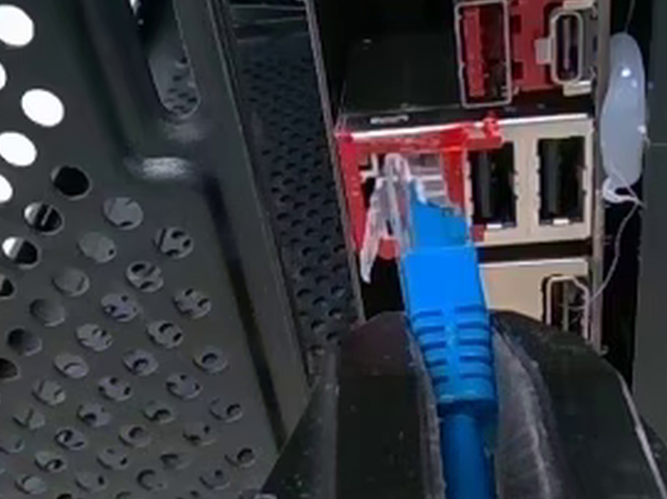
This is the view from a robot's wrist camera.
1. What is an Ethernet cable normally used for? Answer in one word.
Networking
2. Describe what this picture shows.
A dark gripper holds a blue network cable with a clear plastic plug at a red-edged port, beside USB ports and a black perforated metal panel.
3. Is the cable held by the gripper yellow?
No, the cable is blue.
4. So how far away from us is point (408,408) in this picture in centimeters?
7.4
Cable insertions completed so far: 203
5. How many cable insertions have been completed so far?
203 insertions
